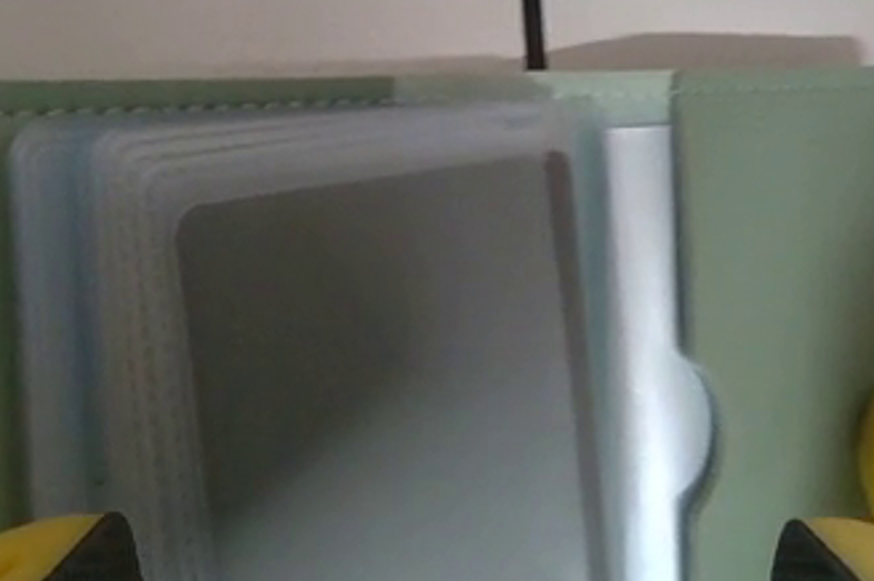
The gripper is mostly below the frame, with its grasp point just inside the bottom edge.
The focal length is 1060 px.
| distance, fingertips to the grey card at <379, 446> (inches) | 1 |
